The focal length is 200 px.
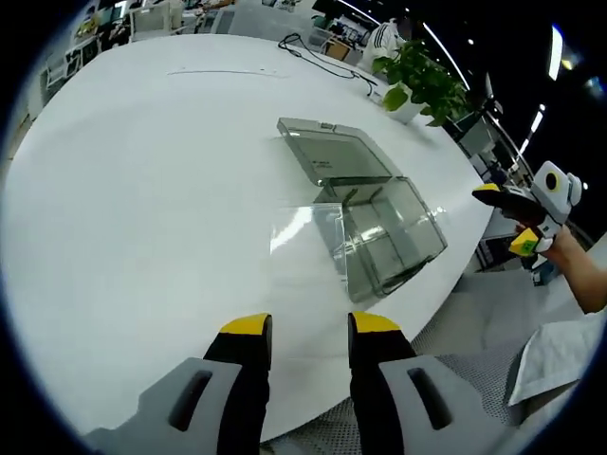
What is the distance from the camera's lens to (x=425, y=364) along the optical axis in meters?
0.050

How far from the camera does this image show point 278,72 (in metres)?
0.404

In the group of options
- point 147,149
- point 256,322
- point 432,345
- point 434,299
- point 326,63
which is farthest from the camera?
point 326,63

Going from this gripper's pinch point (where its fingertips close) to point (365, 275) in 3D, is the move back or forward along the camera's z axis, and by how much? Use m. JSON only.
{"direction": "forward", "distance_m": 0.041}

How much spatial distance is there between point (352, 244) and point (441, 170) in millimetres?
599

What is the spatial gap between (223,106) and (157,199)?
19.0cm

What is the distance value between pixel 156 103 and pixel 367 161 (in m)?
0.348

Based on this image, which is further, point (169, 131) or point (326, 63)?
point (326, 63)

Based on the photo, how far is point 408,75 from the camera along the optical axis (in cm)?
44.2

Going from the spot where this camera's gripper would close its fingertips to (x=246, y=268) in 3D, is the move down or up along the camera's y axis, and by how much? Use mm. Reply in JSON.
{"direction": "up", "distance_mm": 23}

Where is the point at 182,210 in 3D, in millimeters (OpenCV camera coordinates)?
(-115, -14, 158)

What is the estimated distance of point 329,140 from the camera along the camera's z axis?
0.870 ft

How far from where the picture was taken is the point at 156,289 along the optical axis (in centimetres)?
11.9

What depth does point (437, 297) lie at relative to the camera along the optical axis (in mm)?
243

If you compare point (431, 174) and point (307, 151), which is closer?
point (307, 151)

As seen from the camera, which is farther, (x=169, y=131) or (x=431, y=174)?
(x=431, y=174)

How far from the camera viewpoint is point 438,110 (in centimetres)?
47.5

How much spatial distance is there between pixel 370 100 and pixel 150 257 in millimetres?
747

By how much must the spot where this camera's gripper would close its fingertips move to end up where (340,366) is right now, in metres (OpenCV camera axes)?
(0.026, 0.069, 0.033)

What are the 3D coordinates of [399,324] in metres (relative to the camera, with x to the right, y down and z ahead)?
(0.107, 0.114, 0.194)

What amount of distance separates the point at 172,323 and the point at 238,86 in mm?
391

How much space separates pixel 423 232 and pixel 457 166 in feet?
2.756

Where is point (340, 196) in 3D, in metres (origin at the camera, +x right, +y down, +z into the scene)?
(0.038, -0.034, 0.224)

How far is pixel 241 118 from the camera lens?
0.252m

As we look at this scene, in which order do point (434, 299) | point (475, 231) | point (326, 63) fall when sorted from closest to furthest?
point (434, 299) → point (475, 231) → point (326, 63)

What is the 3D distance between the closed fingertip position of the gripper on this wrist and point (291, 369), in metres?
0.063

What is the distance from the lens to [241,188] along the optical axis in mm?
196
